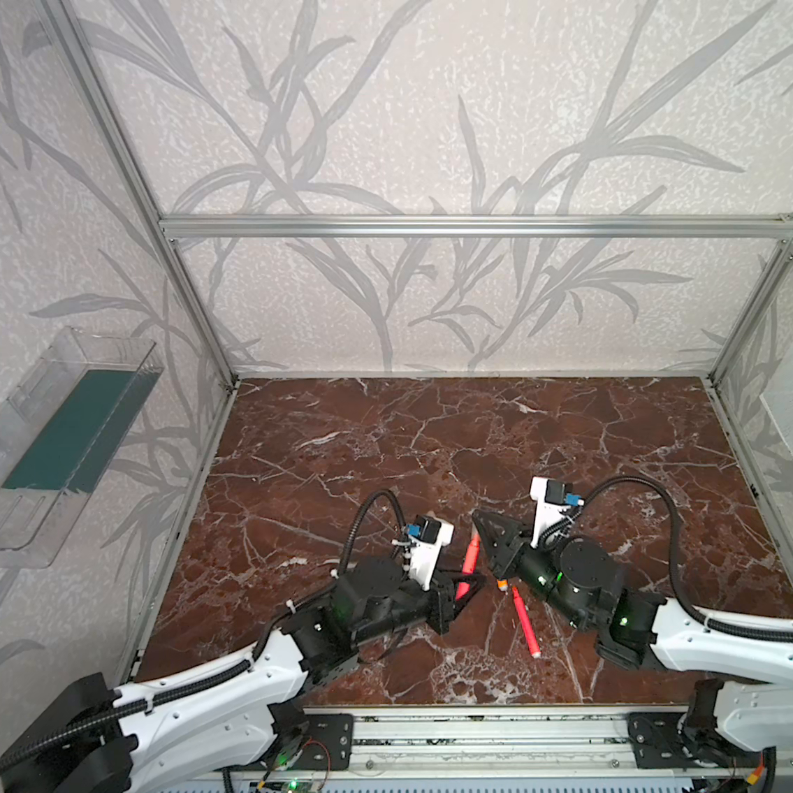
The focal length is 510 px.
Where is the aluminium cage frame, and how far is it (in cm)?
(224, 366), 122.6 cm
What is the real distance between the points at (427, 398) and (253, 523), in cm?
46.1
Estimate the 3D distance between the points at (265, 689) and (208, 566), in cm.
46.7
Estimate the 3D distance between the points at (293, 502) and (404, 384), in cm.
38.1
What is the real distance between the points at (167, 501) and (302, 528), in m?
0.290
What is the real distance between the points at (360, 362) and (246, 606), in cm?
61.0
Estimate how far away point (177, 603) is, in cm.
88.9
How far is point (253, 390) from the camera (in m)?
1.220
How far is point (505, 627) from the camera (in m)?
0.864
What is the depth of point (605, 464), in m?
1.080
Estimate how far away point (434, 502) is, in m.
1.018
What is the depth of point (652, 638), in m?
0.567
